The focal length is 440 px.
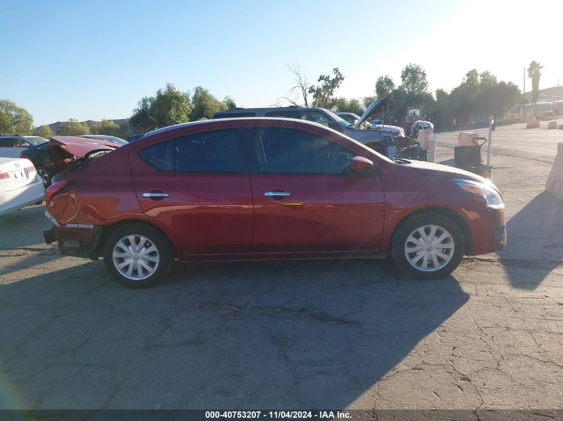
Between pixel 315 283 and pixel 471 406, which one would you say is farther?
pixel 315 283

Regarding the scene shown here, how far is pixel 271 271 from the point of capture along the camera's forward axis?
5.14 metres

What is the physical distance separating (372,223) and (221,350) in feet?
6.75

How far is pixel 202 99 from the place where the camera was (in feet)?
190

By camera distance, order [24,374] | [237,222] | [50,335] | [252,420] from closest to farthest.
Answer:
[252,420] < [24,374] < [50,335] < [237,222]

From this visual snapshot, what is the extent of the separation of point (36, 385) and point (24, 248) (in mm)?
4257

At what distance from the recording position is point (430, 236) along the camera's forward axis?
4586 millimetres

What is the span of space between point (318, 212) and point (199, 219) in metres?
1.24

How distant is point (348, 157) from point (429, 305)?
1690 millimetres

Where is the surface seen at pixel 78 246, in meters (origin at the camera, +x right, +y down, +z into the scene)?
(-2.20, 0.39, 4.77)

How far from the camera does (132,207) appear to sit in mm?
4566

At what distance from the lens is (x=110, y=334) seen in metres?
3.79

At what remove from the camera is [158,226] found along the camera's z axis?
4.61 metres

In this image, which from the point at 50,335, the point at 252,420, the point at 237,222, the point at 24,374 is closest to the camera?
the point at 252,420

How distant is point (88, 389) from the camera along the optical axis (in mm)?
3020

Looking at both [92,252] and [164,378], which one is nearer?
[164,378]

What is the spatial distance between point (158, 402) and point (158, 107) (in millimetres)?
45651

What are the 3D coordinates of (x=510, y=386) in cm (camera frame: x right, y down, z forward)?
(148, 114, 285)

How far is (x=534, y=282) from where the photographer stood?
15.0ft

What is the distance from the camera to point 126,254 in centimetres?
469

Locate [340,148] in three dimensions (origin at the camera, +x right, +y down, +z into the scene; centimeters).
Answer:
(63, -66, 467)

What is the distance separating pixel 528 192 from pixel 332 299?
6812 mm

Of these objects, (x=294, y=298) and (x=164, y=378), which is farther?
(x=294, y=298)
